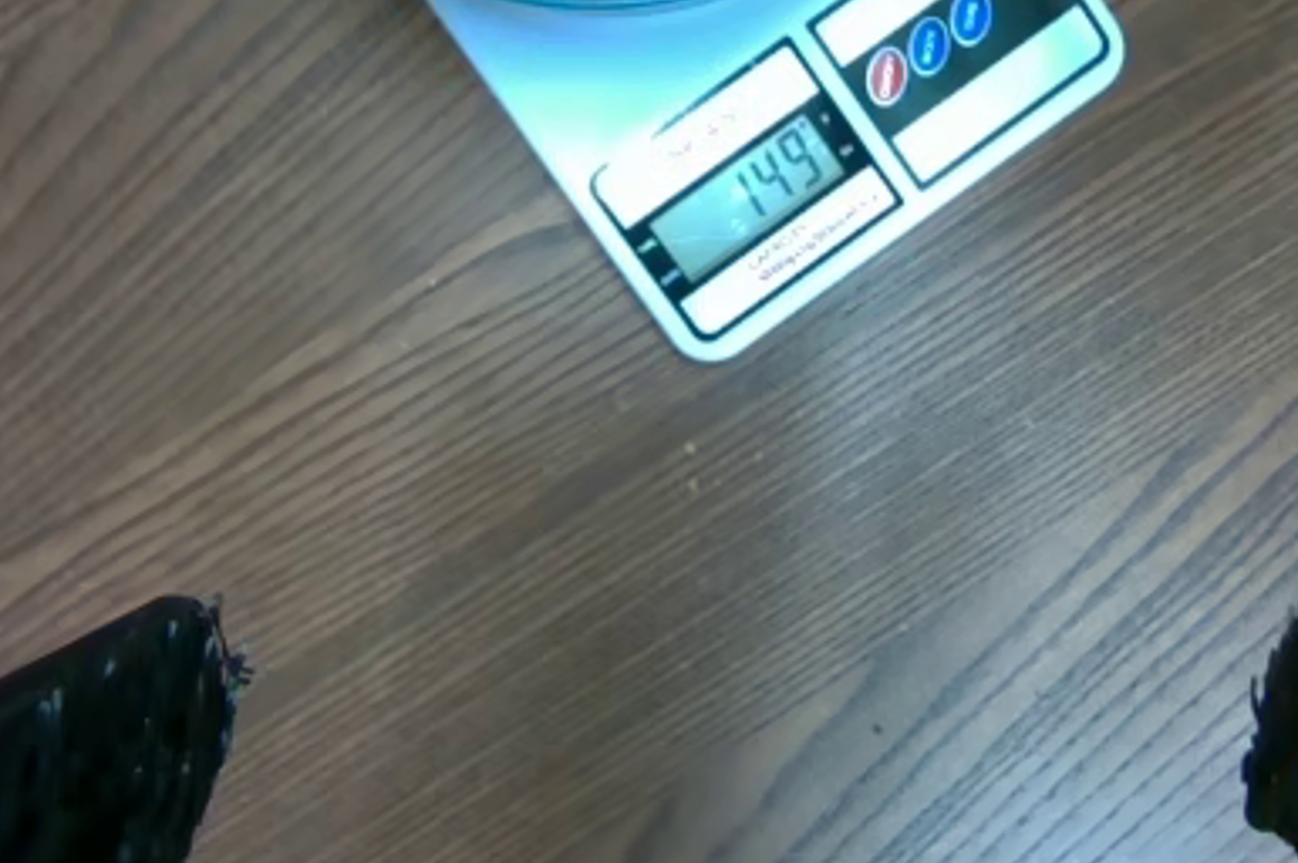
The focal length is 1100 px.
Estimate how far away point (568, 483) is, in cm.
31.5
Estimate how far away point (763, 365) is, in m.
0.32
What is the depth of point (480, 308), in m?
0.32
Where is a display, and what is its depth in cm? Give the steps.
Location: (746, 200)
Edges: (669, 255), (823, 146)
Size in pixels = √((823 − 669)² + (255 − 146)²) = 189 px
True size ≈ 5.2 cm
Depth = focal length × true size ÷ size in pixels = 1100 × 5.2 ÷ 189 = 30.3 cm
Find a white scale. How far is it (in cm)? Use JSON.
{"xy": [763, 123], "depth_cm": 30.0}
